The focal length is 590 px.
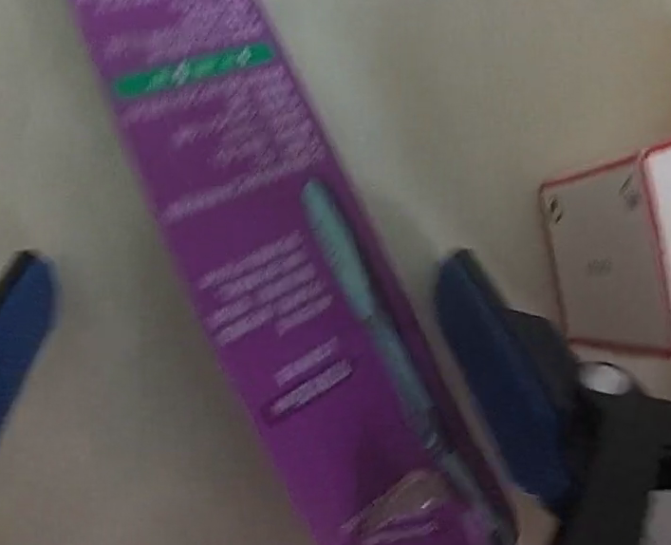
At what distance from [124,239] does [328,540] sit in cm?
6.7

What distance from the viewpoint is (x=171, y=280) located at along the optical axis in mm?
110

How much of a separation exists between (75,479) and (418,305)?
7.8cm

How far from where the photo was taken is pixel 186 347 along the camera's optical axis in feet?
0.362

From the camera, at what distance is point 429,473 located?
0.099 meters

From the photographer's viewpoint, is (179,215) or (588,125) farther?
(588,125)

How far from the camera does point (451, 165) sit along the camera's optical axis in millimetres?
119

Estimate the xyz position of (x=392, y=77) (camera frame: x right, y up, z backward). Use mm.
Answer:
(12, 40, -117)

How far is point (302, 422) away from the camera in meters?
0.094

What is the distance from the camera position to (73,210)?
4.18 inches

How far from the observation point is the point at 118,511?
10.8 centimetres

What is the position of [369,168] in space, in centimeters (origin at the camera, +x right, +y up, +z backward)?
(0.7, 2.1, -11.6)

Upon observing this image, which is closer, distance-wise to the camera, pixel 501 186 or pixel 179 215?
pixel 179 215

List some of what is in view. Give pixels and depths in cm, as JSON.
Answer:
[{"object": "long purple toothbrush package", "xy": [233, 210], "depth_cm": 9.6}]

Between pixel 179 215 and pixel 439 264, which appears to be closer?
pixel 179 215

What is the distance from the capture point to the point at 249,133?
100mm

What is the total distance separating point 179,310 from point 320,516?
0.156 feet

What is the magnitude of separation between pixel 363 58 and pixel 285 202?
0.127ft
